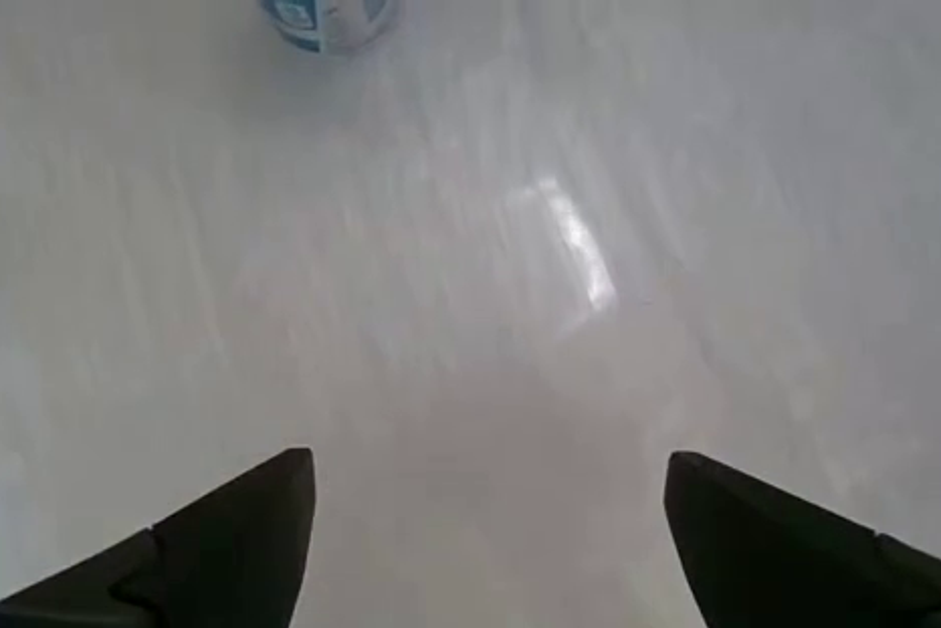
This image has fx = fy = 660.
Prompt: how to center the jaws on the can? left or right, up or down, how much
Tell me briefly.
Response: Move 2.3in to the left and 3.5in up to align with the can.

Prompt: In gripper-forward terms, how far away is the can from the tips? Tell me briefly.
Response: 7.0in.

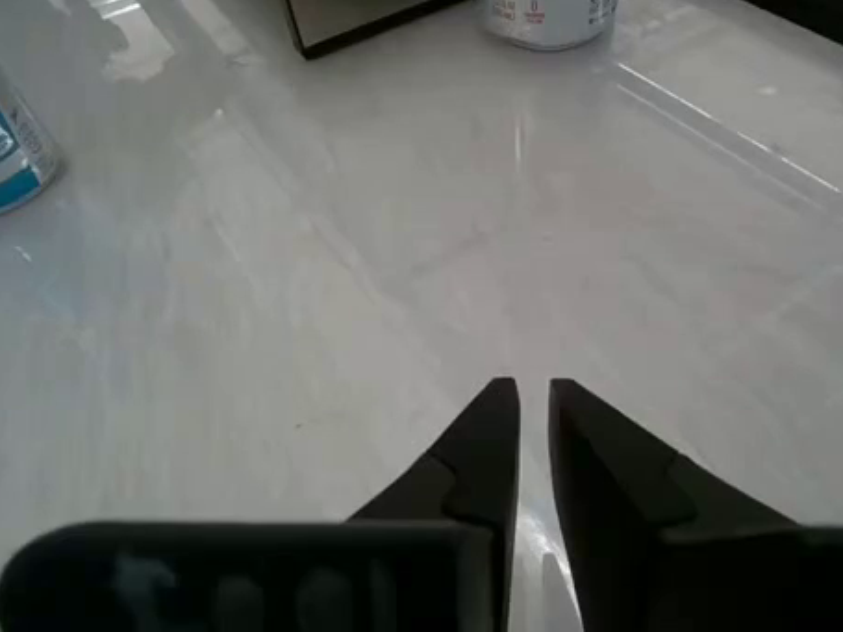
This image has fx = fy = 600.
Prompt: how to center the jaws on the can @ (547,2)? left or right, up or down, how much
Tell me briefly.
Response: Move 0.7in to the right and 3.4in up to align with the can @ (547,2).

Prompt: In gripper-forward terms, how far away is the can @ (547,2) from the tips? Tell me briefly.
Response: 7.7in.

